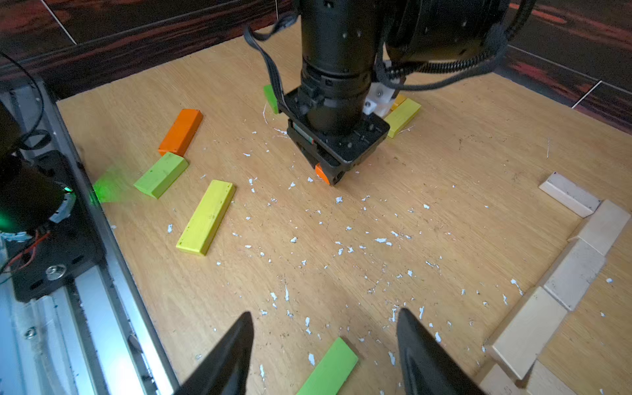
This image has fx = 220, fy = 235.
Confirm or deny: the orange painted wooden block @ (x=178, y=137) is wider than 3 inches. True or false?
false
Could you tell me the width of the green block @ (x=152, y=184)? I need it in inches.
1.3 inches
Work out how far the green block @ (x=152, y=184) is from the camera's viewpoint. I need it in inches.
11.3 inches
